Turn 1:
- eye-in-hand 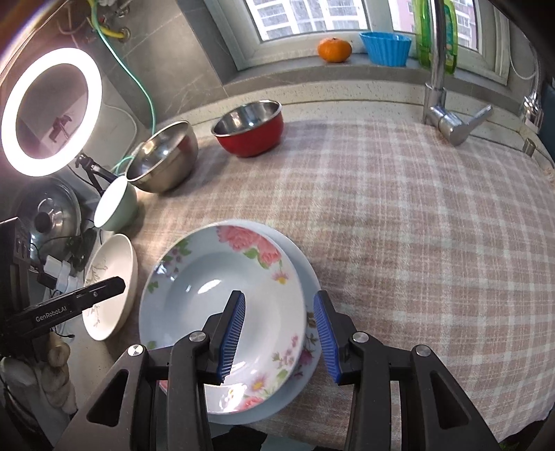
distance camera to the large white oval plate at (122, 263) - 11.6 in
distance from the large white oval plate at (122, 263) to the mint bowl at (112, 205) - 4.1 in
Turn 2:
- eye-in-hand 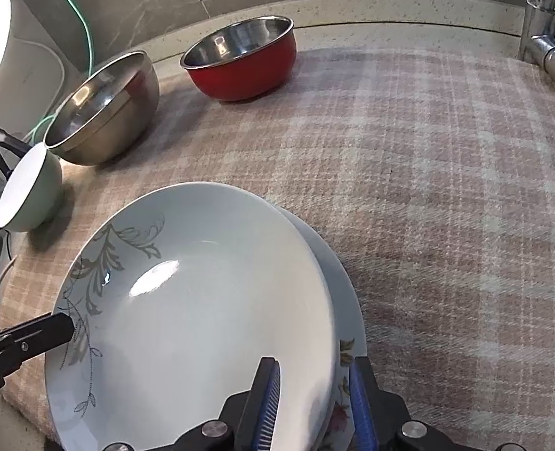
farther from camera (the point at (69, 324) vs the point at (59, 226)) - the point at (59, 226)
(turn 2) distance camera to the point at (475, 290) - 6.1 in
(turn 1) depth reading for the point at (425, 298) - 6.2 in
